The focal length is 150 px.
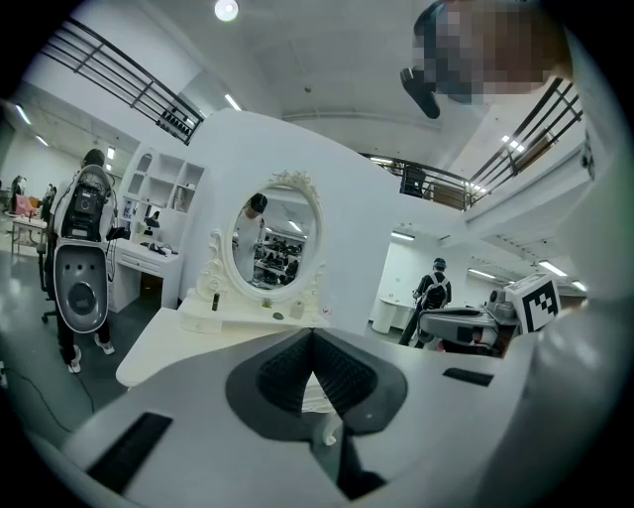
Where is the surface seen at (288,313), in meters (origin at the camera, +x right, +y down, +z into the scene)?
(-0.131, 0.311, 0.750)

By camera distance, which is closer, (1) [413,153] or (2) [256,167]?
(2) [256,167]

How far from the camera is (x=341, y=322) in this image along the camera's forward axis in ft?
3.261

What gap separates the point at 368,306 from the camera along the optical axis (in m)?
1.060

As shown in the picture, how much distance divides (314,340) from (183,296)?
2262 millimetres

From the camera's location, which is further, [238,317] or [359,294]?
[359,294]

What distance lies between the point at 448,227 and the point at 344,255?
2844 millimetres

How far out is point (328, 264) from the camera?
981 mm

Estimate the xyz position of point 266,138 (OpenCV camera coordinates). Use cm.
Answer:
(-54.9, -135.1, 146.9)

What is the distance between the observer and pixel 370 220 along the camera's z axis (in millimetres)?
1075

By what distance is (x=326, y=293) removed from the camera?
36.79 inches

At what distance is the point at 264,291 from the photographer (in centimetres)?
73.4

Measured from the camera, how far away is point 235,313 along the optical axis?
601mm

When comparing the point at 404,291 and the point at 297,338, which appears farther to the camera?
the point at 404,291

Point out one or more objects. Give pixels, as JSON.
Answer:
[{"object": "person", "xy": [67, 343]}]

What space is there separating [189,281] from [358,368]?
2173 mm

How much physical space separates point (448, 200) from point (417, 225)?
834mm

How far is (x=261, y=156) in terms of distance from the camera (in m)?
1.454
